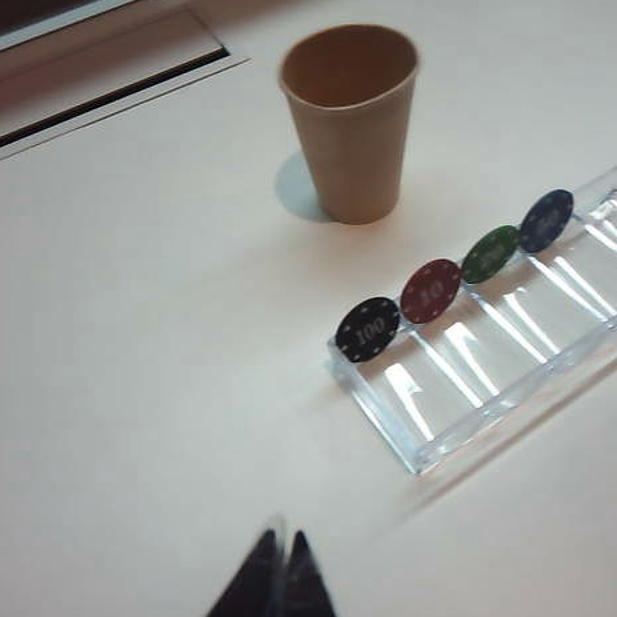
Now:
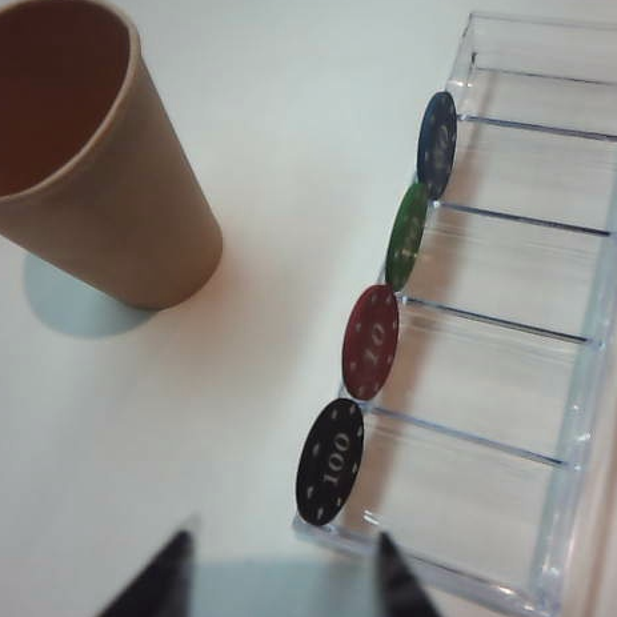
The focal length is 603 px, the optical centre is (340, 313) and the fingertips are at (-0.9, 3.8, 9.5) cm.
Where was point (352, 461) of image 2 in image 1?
[378, 343]
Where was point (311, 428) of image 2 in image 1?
[368, 299]
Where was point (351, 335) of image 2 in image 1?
[419, 273]
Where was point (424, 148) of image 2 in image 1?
[533, 213]
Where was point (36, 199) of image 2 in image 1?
[324, 113]
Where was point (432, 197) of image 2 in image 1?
[523, 247]
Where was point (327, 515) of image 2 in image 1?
[348, 353]
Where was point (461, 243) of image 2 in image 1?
[522, 283]
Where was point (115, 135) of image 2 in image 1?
[378, 107]
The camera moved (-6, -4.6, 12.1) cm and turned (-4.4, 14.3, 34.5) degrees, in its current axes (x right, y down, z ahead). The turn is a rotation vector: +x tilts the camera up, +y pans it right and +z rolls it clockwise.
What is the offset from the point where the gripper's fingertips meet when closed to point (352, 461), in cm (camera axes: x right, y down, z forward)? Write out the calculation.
Match in image 1: (378, 343)
Lens distortion: small
Without the rotation = (378, 343) rotated by (4.4, -14.3, -34.5) degrees = (232, 317)
Parallax in y = 317 - 461 = -144 px
Pixels from centre = 317 - 313 = 4 px
Depth = (focal length * move down - pixels from centre * move ahead) / parallax = (603 * (-4.6) - 4 * 12.1) / (-144) = (-2773.8 - 48.4) / (-144) = -2822.2 / (-144) = 19.6 cm
Right of the camera = (x - centre x) * depth / focal length = (352 - 340) * 19.6 / 603 = 0.4 cm
Down from the camera = (y - centre y) * depth / focal length = (461 - 313) * 19.6 / 603 = 4.8 cm
Offset = (right, down, depth) - fingertips = (0.4, 4.8, 19.6) - (-0.9, 3.8, 9.5) = (1.3, 1.0, 10.1) cm
Between the fingers? no
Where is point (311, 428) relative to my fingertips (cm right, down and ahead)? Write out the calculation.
Match in image 1: (368, 299)
Lens distortion: small
Without the rotation = (368, 299) rotated by (4.4, -14.3, -34.5) degrees = (197, 285)
Parallax in y = 285 - 428 = -143 px
Pixels from centre = 285 - 313 = -28 px
Depth = (focal length * move down - pixels from centre * move ahead) / parallax = (603 * (-4.6) - (-28) * 12.1) / (-143) = (-2773.8 - (-338.8)) / (-143) = -2435 / (-143) = 17.0 cm
Right of the camera = (x - centre x) * depth / focal length = (311 - 340) * 17.0 / 603 = -0.8 cm
Down from the camera = (y - centre y) * depth / focal length = (428 - 313) * 17.0 / 603 = 3.2 cm
Offset = (right, down, depth) - fingertips = (-0.8, 3.2, 17.0) - (-0.9, 3.8, 9.5) = (0.1, -0.6, 7.5) cm
Between the fingers? no
